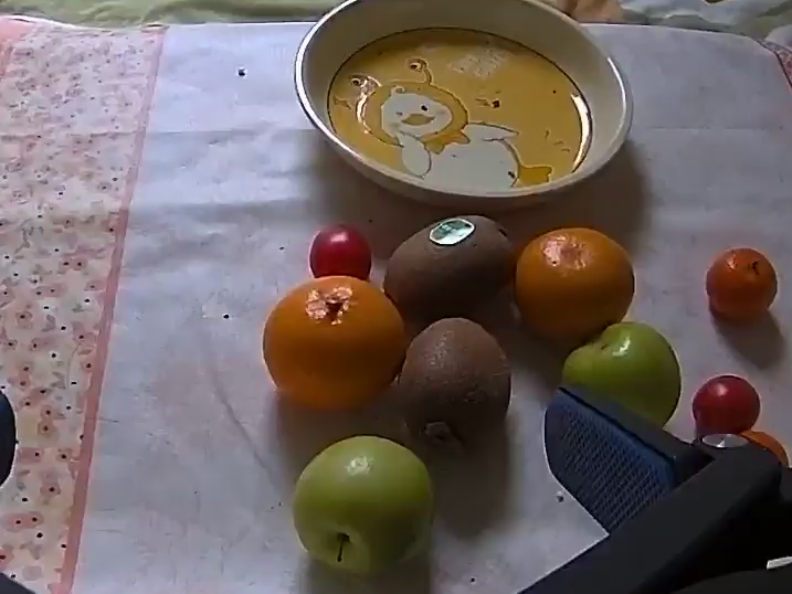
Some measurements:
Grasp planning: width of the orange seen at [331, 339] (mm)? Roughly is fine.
61
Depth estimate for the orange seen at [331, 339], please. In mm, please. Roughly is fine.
337
